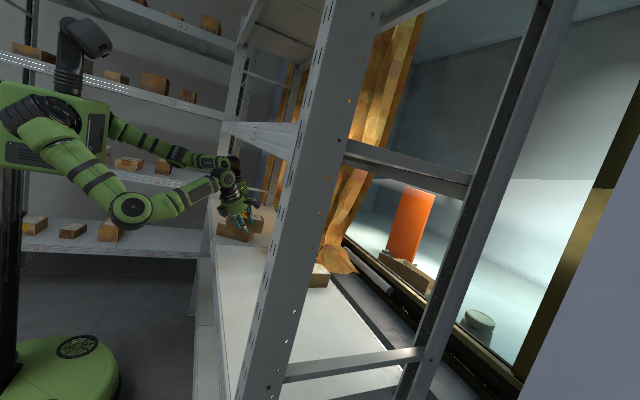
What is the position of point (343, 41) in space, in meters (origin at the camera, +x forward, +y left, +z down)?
(0.307, -0.027, -0.185)

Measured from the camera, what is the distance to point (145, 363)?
1.42 m

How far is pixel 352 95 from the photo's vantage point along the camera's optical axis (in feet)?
1.08

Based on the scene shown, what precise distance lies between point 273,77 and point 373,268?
2.20 metres

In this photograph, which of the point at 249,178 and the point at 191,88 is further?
the point at 249,178

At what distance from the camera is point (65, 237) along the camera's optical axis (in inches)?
64.80

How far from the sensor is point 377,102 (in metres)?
1.04

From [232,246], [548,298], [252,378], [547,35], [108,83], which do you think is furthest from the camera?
[108,83]

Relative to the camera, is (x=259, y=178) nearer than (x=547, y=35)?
No

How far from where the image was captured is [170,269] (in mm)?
2335

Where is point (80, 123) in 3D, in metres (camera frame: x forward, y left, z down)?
(0.740, 0.671, -0.214)

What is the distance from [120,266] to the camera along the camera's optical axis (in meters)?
2.20

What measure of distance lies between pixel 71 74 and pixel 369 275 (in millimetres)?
1207

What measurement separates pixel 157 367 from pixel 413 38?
199.8cm

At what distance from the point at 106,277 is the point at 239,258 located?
171.5 centimetres

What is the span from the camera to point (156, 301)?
74.92 inches

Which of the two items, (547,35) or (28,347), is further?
(28,347)

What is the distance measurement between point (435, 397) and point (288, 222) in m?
0.60

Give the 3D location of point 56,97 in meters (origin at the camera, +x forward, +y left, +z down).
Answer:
(0.707, 0.706, -0.274)

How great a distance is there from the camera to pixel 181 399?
50.77 inches

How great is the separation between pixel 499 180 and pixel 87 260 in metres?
2.85

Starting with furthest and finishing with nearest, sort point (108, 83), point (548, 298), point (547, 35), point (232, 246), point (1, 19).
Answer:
point (1, 19) → point (108, 83) → point (232, 246) → point (548, 298) → point (547, 35)

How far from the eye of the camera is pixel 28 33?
160.2cm
